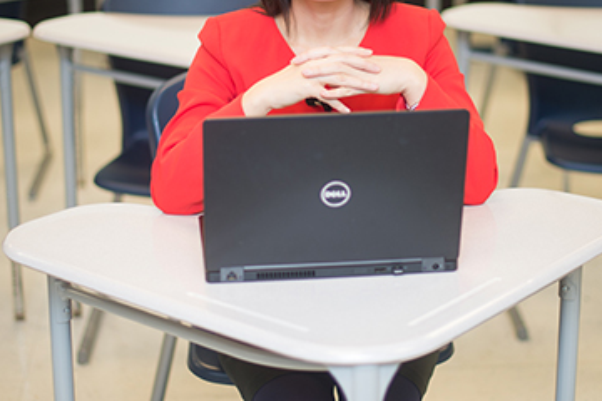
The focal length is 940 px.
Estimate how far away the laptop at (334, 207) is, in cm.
109.3
